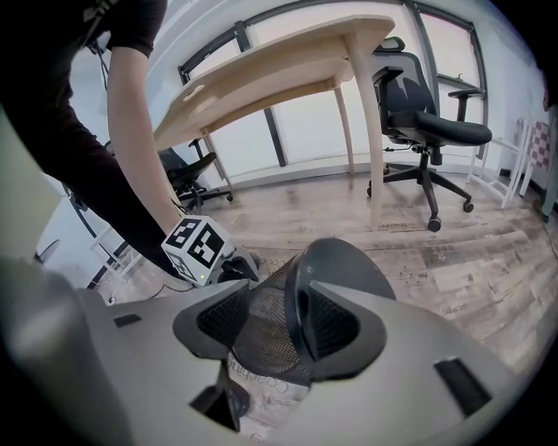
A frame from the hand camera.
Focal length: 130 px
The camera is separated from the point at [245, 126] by 124 cm.
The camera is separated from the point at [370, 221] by 57 cm.
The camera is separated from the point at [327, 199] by 81 cm.
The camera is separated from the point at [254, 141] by 134 cm.
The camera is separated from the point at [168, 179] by 77 cm.
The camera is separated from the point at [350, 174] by 100 cm.
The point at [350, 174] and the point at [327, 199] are 43 cm apart.
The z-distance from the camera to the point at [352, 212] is 66 cm.
